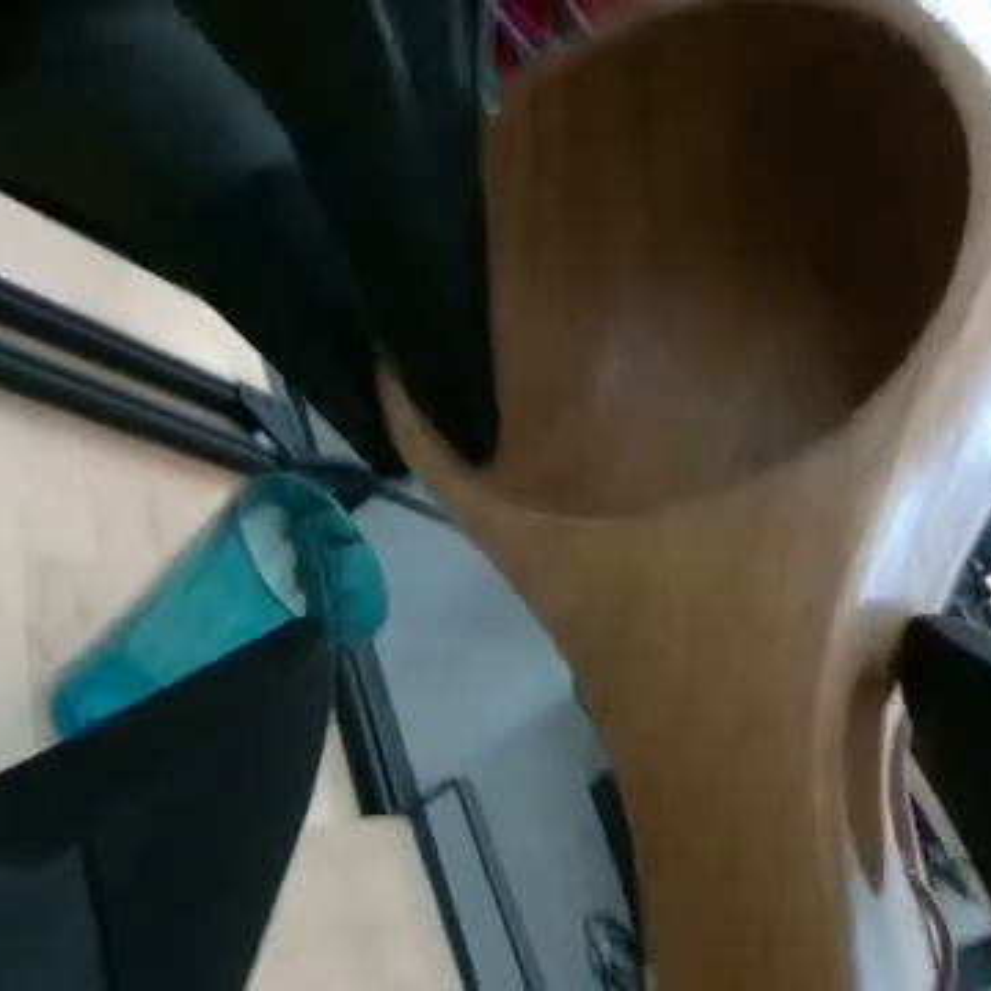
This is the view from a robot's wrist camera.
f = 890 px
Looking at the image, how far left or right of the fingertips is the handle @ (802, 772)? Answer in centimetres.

right: 1.8 centimetres

